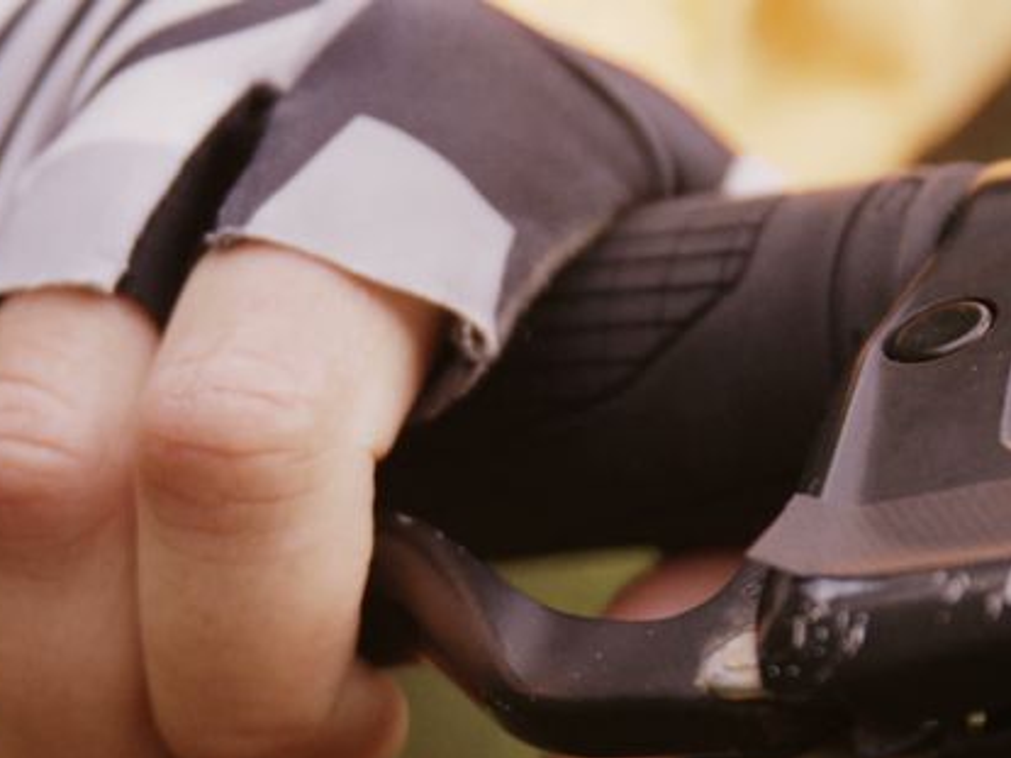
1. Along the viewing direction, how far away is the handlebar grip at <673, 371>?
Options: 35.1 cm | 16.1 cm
35.1 cm
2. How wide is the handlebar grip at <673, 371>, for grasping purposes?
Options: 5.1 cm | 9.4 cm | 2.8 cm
2.8 cm
